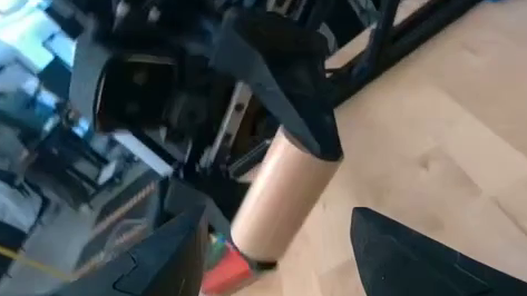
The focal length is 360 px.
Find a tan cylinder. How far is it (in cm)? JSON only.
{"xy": [294, 175], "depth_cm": 14.6}
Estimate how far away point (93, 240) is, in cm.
353.6
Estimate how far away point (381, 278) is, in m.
0.084
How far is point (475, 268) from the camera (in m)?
0.065
